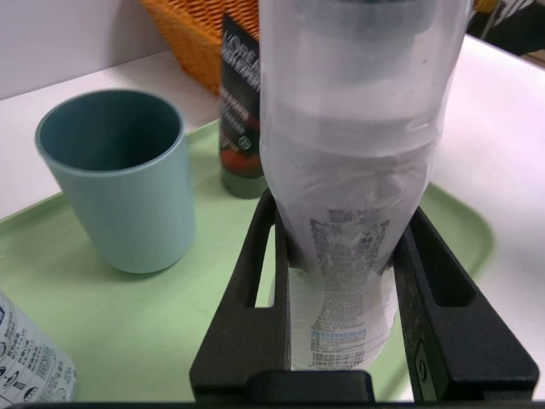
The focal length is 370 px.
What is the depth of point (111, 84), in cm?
39.8
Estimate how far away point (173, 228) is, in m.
0.230
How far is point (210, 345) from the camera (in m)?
0.093
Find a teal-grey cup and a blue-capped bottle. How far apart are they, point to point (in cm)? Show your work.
Teal-grey cup: at (120, 188), depth ≈ 17.9 cm
Blue-capped bottle: at (0, 341), depth ≈ 13.4 cm
Offset in the image plane ≈ 6.3 cm
Depth offset = 17.9 − 13.4 = 4.5 cm
Distance = √(offset in the image plane² + depth offset²) = √(6.3² + 4.5²) = 7.7 cm
